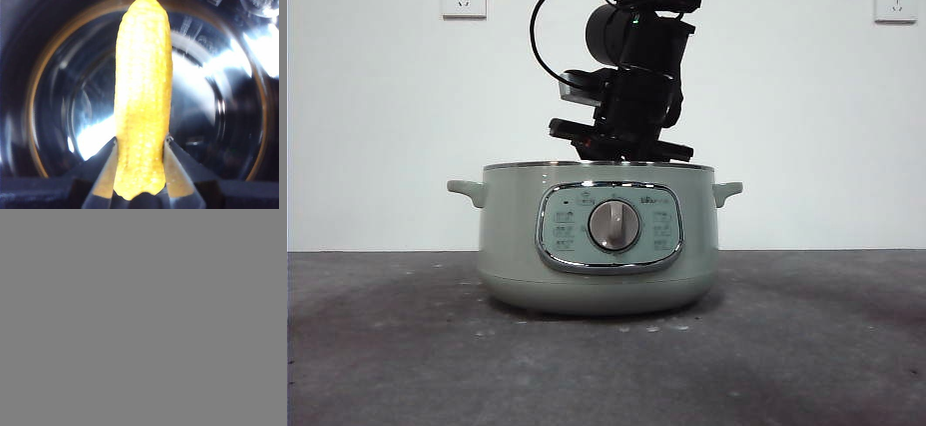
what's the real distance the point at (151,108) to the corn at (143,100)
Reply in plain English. The 3D distance between the point at (151,108) and the corn at (143,100) comes to 0.6 cm.
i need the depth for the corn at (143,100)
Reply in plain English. The range from the camera to the corn at (143,100) is 11.2 cm.
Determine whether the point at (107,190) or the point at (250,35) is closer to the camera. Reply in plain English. Depth-wise, of the point at (107,190) and the point at (250,35), the nearer is the point at (107,190).
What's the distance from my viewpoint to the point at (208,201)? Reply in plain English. The point at (208,201) appears at a camera distance of 6.6 cm.
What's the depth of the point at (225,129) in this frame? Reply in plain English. In this image, the depth of the point at (225,129) is roughly 19.9 cm.
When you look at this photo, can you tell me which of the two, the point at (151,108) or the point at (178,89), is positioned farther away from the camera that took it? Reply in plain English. As for the point at (151,108) and the point at (178,89), the farther away is the point at (178,89).
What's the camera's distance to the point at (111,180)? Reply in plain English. From the viewpoint of this photo, the point at (111,180) is 10.7 cm away.
